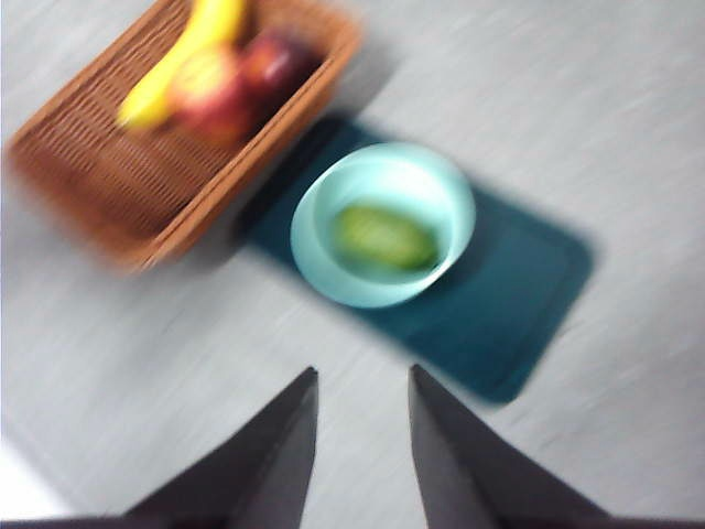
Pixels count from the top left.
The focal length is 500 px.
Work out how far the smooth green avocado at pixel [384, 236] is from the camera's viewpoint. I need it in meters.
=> 0.352 m
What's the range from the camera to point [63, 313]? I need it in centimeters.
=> 42.6 cm
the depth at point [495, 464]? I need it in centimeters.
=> 7.7 cm
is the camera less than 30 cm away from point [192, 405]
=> no
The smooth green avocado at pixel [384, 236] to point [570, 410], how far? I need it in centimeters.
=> 17.8 cm
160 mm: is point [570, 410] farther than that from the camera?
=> yes
